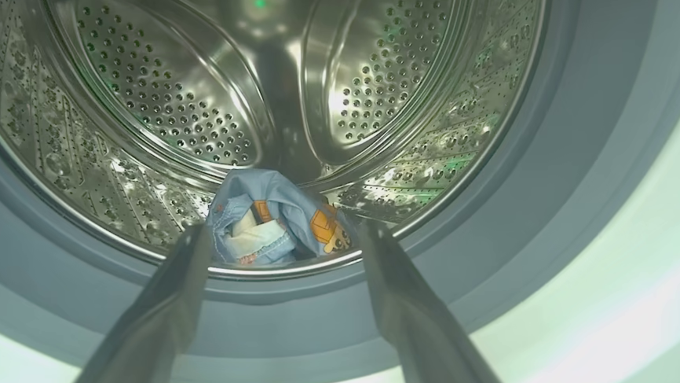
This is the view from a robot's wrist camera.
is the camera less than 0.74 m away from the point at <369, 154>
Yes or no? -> yes
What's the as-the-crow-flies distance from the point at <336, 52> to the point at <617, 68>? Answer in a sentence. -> I'd say 0.354 m.
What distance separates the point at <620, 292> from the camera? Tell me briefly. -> Estimated at 0.194 m.
